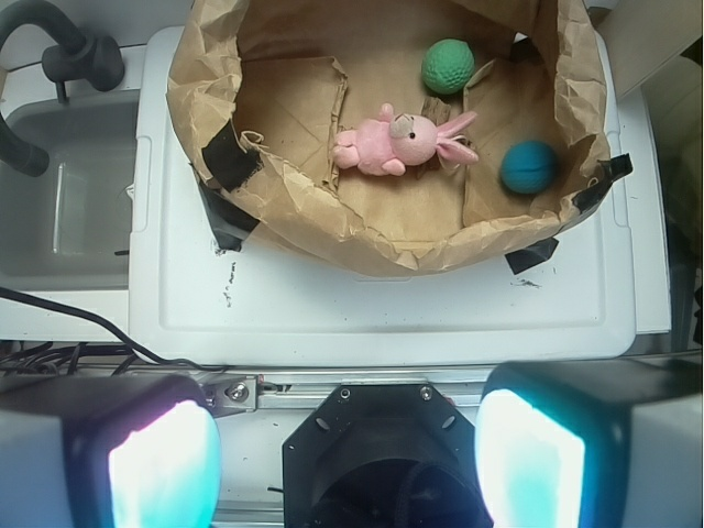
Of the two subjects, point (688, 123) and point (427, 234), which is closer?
point (427, 234)

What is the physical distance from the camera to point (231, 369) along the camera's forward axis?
0.286 metres

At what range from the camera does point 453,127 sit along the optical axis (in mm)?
260

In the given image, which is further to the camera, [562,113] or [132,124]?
[132,124]

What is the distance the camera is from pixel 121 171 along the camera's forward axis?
32.0cm

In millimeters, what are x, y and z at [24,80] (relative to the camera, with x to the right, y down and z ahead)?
(-307, -187, 322)

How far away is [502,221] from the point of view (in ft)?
0.552

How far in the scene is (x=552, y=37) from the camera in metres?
0.208

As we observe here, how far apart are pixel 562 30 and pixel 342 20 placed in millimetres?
167

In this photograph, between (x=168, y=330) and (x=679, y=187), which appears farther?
(x=679, y=187)

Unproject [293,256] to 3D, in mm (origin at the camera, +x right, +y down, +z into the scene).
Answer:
(-33, -10, 290)

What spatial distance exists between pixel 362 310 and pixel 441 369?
76 mm

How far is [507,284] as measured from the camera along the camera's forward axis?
11.13 inches

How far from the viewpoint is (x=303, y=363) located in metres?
0.283

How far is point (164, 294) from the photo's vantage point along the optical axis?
0.953 ft

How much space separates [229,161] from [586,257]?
280 millimetres

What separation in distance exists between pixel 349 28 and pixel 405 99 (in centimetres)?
7.4
